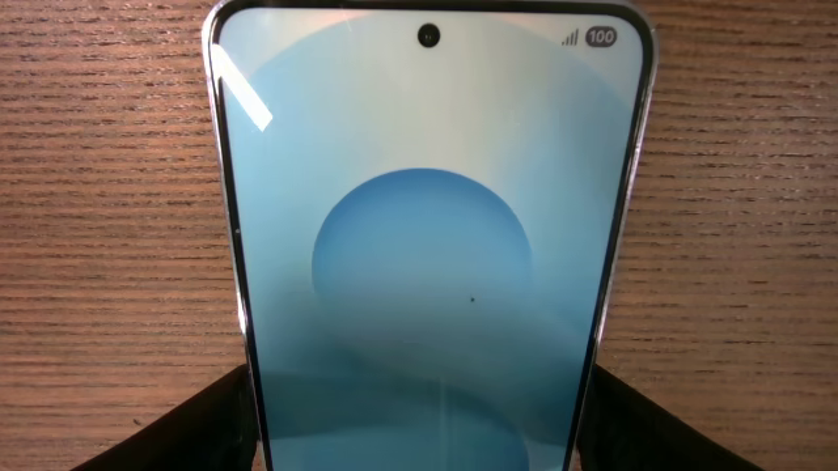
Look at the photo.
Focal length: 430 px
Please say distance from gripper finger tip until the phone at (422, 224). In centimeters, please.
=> 4.1 centimeters.
